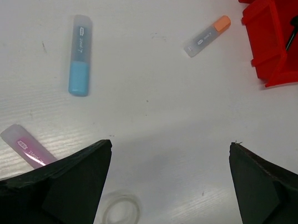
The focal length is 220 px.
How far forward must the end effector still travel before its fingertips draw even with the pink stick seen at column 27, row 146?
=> approximately 2.5 inches
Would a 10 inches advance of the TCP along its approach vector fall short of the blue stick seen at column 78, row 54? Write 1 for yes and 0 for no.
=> 0
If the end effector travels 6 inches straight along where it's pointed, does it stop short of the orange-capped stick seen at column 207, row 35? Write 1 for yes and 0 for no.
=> 1
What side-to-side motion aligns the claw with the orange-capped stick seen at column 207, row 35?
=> 2.3 inches right
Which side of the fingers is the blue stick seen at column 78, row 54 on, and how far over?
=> 5.2 inches left
